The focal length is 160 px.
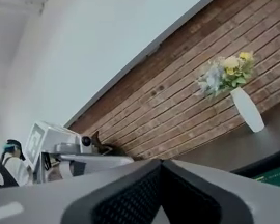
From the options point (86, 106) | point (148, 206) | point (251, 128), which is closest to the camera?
point (148, 206)

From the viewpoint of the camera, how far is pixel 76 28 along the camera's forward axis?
1.142 meters

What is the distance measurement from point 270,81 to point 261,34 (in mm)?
249

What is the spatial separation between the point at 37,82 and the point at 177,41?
5.633 ft

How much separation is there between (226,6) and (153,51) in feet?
1.714

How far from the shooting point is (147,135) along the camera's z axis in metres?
1.129

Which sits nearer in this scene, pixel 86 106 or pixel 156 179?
pixel 156 179

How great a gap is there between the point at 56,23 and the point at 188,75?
1356 millimetres

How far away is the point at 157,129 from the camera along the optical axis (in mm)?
1069

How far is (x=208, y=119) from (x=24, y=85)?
2416mm

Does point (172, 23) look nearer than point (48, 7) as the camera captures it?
Yes

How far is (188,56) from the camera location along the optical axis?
0.842m

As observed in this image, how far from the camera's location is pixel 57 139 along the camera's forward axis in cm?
22.1

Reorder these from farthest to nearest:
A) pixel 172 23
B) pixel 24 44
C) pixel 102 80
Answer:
pixel 24 44 > pixel 102 80 > pixel 172 23

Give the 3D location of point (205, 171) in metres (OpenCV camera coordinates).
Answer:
(0.040, 0.038, 0.091)

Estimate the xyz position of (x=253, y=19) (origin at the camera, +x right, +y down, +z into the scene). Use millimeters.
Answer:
(580, -466, 587)

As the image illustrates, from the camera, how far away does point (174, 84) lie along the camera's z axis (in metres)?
0.931

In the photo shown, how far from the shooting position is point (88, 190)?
0.078m

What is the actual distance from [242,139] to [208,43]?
537 millimetres

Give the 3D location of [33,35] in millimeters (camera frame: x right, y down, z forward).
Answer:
(-1358, -887, 1652)

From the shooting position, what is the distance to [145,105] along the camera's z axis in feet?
3.549

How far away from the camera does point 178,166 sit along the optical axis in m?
0.101

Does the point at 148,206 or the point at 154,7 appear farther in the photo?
the point at 154,7
